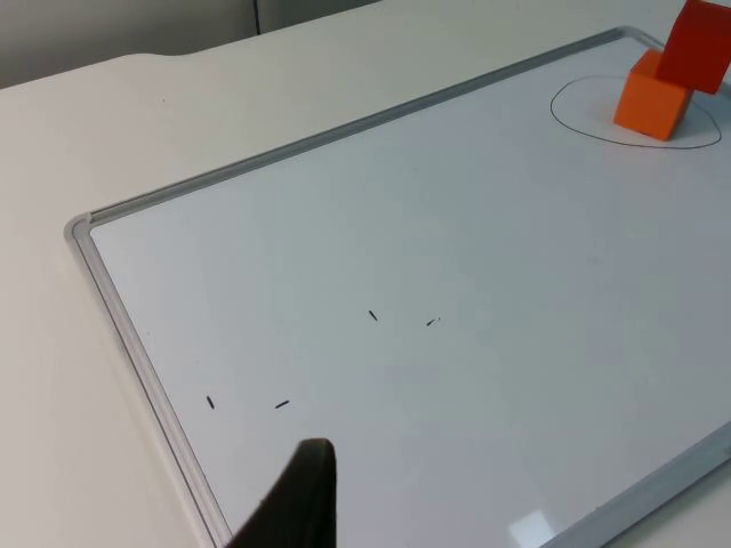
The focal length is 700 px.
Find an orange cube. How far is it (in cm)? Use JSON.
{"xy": [651, 109], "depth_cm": 59.9}
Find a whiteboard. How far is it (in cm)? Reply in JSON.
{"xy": [465, 285], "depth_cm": 50.3}
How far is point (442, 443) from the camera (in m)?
0.420
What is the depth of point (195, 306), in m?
0.491
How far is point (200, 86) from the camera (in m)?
0.680
